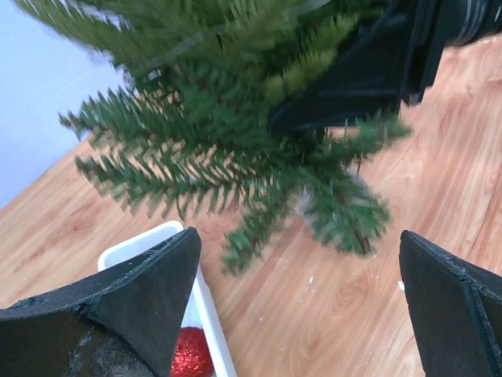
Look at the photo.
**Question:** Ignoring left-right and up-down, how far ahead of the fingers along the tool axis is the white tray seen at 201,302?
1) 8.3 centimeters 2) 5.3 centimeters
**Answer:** 2

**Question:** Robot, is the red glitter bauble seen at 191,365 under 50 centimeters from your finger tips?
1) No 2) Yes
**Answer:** 2

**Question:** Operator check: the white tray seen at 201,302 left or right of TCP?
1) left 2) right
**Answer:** 1

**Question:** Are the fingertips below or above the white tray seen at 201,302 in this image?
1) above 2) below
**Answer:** 1

